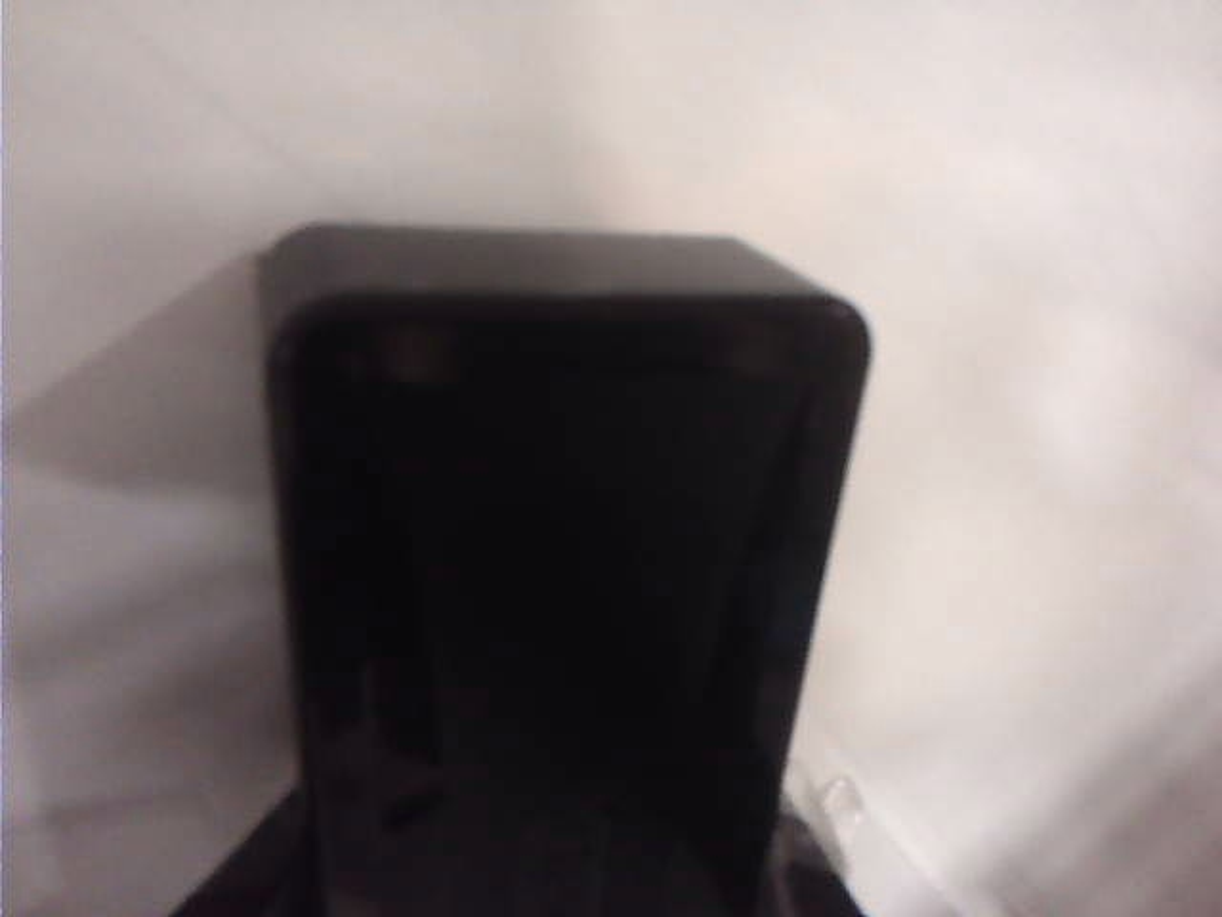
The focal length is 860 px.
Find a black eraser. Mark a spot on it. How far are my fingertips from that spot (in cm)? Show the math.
Where the fingertips would meet: pixel (542, 808), depth ≈ 9.5 cm
Black eraser: pixel (564, 575), depth ≈ 7.7 cm
Ahead = object depth - fingertip depth = 7.7 - 9.5 = -1.8 cm
Right of the fingertips ≈ 0.4 cm
Down from the fingertips ≈ -2.8 cm
Total distance = √(ahead² + right² + down²) = √((-1.8)² + 0.4² + (-2.8)²) = 3.4 cm
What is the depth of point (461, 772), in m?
0.08
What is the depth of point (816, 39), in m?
0.11
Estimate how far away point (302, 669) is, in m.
0.07
